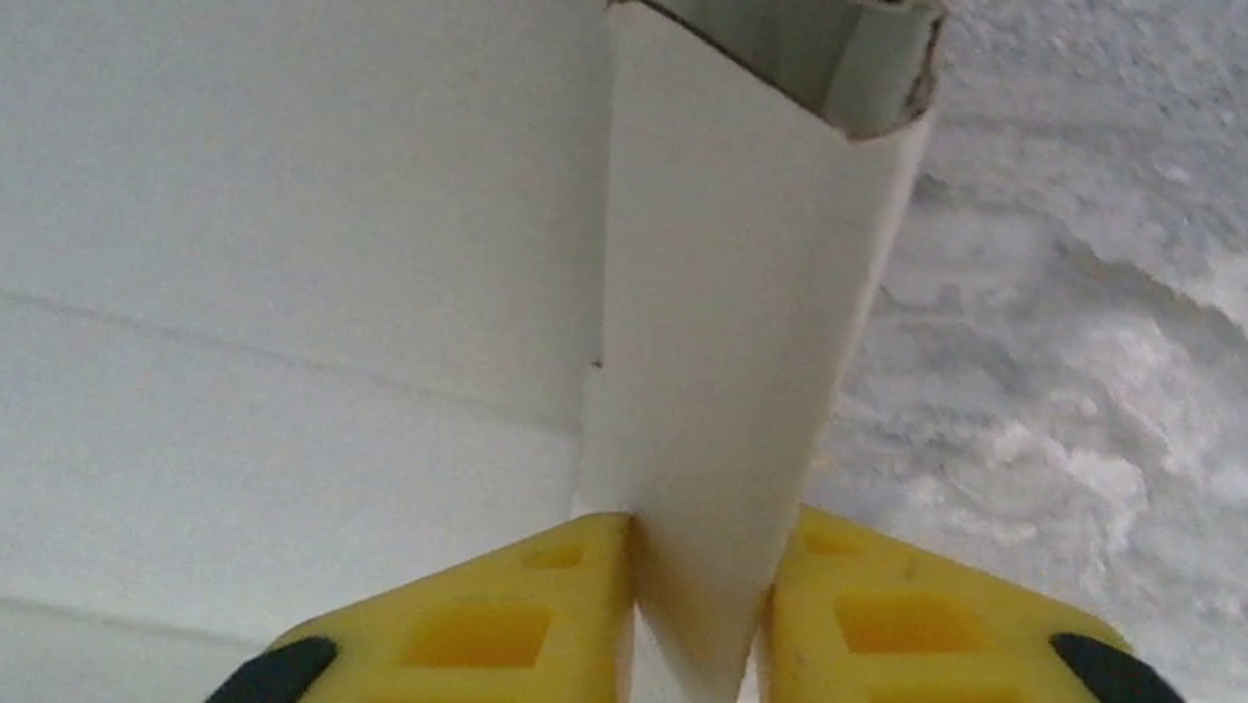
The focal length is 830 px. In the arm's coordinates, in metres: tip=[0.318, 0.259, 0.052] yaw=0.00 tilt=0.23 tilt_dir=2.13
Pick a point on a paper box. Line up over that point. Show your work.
Paper box: pixel (452, 207)
Spot straight below the gripper: (693, 550)
Gap right in the image ≈ -0.036 m
Gap up in the image ≈ 0.034 m
Image right, in the arm's axes = (cos(yaw), sin(yaw)) = (cos(0.00), sin(0.00)) = (1.000, 0.000)
Image up, in the arm's axes = (-sin(yaw), cos(yaw)) = (0.000, 1.000)
Move = gap right · image right + gap up · image up = -0.036 · (1.000, 0.000) + 0.034 · (0.000, 1.000) = (-0.036, 0.034) m
Target = tip + move = (0.318, 0.259) + (-0.036, 0.034) = (0.282, 0.293) m
Length of the move = √((-0.036)² + 0.034²) = 0.050 m
Lined up already (within 0.02 m)? 0.050 ≥ 0.02, so no
